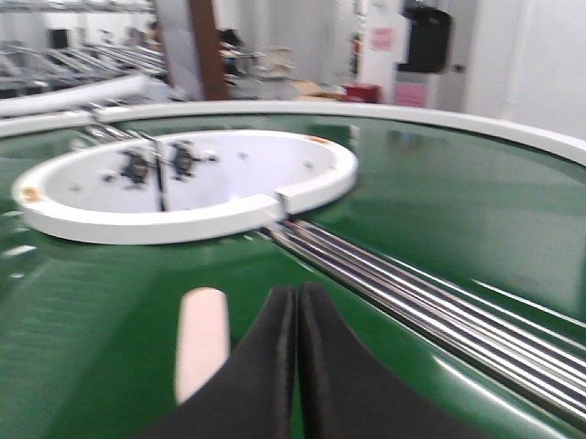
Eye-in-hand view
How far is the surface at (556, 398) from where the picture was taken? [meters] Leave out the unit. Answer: 0.383
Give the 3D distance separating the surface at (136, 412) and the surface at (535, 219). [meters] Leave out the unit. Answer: 0.643
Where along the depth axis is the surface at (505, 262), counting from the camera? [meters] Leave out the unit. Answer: 0.600
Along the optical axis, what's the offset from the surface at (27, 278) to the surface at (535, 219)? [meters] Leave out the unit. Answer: 0.157
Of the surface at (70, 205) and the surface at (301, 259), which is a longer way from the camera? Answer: surface at (70, 205)
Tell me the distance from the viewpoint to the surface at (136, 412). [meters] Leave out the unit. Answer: 0.370
